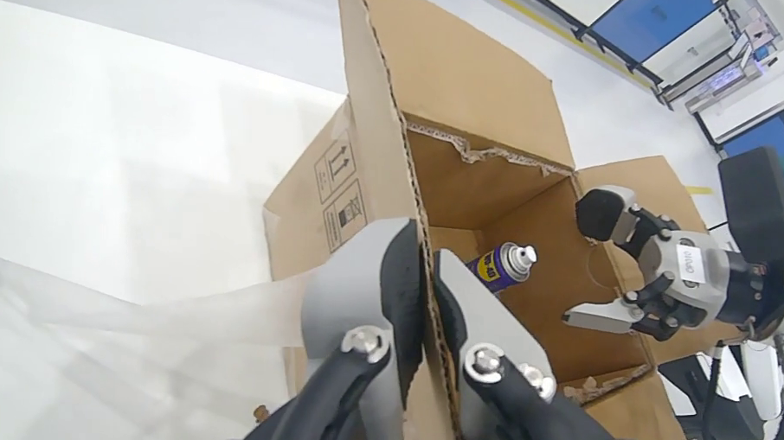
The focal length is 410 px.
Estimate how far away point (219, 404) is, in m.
0.298
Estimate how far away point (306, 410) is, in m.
0.076
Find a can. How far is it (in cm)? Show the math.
Location: (507, 264)
Opposite edges: (495, 247), (515, 285)
Apparent span = √((515 - 495)² + (285 - 247)²) = 43 px
Actual span ≈ 4.4 cm
Depth = focal length × actual span / apparent span = 410 × 4.4 / 43 = 42.0 cm
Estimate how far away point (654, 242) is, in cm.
32.7
